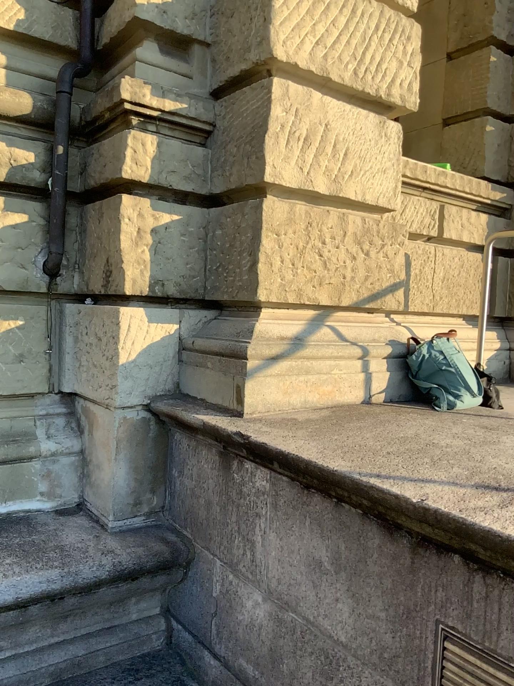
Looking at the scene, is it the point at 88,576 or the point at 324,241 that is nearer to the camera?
the point at 88,576

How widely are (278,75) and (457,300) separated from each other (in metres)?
2.19

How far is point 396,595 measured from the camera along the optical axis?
160cm

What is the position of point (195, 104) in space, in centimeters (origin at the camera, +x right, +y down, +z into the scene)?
(-29, -112, 275)

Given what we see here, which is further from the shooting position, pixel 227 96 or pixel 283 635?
pixel 227 96

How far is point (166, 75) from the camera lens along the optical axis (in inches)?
106

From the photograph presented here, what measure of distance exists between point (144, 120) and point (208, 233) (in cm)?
58

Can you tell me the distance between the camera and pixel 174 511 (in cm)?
273

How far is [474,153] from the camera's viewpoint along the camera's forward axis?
4.31m

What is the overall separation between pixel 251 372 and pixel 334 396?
1.43 ft

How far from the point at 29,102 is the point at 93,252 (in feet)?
2.73

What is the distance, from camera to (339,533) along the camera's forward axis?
5.87 ft

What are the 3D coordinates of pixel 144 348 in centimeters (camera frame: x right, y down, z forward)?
(-51, 6, 260)

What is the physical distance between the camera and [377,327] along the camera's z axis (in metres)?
2.89

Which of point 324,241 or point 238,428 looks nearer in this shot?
point 238,428

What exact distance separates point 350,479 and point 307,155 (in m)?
1.54

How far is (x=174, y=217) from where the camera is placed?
2676mm

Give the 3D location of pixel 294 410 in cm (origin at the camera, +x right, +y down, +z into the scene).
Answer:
(16, 31, 236)

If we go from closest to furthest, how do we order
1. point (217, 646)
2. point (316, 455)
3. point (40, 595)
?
point (316, 455)
point (40, 595)
point (217, 646)

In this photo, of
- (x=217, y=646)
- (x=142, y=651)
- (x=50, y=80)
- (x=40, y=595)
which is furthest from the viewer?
(x=50, y=80)

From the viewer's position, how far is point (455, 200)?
12.9ft

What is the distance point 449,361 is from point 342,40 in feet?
5.16

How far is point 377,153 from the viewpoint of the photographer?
9.35 ft
